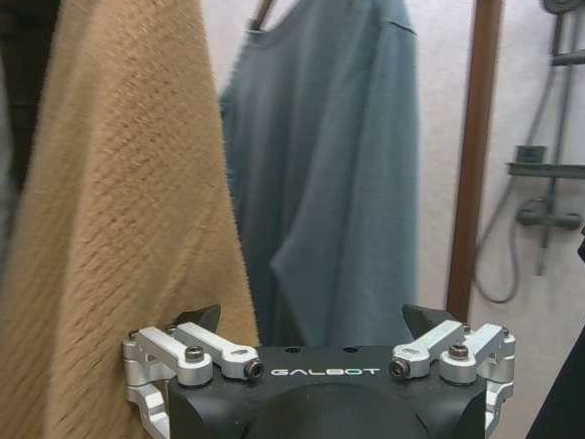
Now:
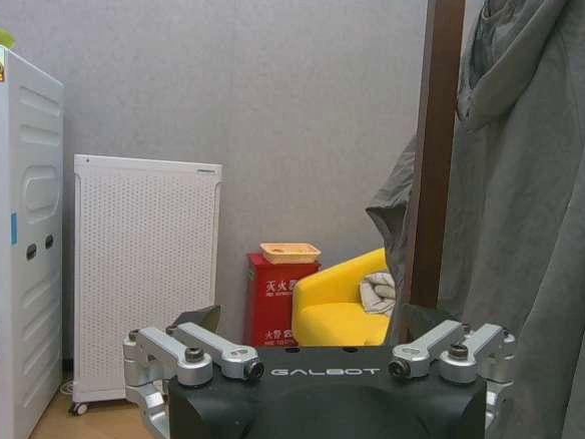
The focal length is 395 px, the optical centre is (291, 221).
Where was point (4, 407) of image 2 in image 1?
out of view
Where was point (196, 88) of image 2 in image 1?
out of view
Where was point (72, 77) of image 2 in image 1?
out of view
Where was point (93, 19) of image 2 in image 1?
out of view
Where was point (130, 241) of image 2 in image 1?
out of view
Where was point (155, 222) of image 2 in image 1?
out of view
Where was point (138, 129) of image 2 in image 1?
out of view
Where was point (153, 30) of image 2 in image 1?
out of view
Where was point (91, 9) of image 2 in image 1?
out of view
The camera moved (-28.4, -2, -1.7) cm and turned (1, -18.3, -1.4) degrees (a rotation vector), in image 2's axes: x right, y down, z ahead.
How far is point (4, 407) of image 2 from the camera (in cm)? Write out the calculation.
Match in image 1: out of view, so can't triangulate
Depth ≈ 95.3 cm
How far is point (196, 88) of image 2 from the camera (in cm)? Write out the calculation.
Match in image 1: out of view, so can't triangulate
Depth ≈ 160.1 cm
